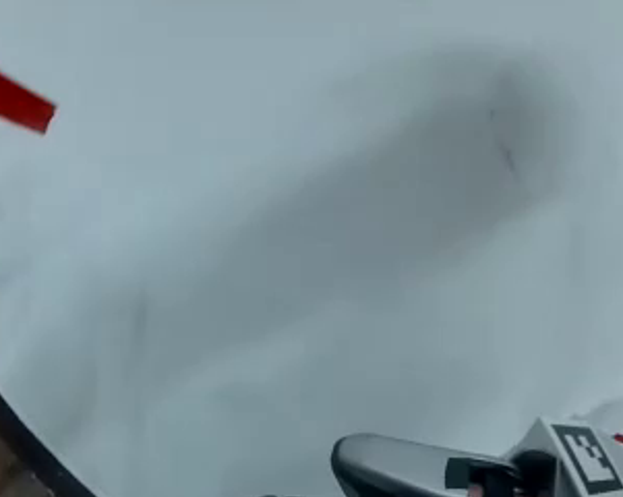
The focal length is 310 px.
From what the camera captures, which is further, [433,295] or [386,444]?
[433,295]

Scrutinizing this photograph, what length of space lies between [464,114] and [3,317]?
697 mm

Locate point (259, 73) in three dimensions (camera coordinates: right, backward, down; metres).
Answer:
(-0.056, -0.375, -0.213)

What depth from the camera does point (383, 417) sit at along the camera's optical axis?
0.374 m

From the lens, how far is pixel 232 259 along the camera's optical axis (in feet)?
1.208

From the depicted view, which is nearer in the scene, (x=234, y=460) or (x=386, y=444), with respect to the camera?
(x=386, y=444)

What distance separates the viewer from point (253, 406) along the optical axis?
1.186ft

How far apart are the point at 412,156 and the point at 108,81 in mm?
386

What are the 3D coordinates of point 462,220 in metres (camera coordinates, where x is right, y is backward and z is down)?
(0.189, -0.396, -0.042)

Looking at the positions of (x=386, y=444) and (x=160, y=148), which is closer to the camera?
(x=386, y=444)

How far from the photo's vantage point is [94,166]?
0.353 metres

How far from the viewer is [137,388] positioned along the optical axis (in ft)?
1.145

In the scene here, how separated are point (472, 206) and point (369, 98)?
0.593 feet

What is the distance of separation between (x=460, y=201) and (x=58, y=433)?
2.192ft

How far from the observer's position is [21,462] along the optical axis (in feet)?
0.992

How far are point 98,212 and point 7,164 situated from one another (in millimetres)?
176

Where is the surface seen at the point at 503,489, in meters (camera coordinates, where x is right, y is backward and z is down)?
(0.119, -0.132, 0.128)

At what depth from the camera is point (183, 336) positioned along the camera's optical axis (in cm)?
35.8

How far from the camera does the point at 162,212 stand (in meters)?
0.361

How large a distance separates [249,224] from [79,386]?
1.089 feet

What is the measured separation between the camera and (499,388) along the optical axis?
0.394 m
